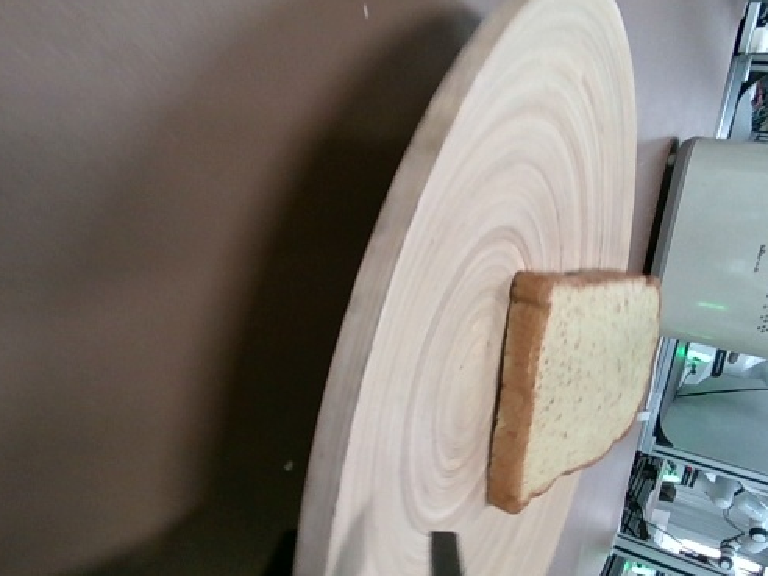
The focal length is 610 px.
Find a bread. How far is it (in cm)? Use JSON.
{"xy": [583, 330], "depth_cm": 28.9}
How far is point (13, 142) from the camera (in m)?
0.093
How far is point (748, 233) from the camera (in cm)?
66.9
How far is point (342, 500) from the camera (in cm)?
11.5
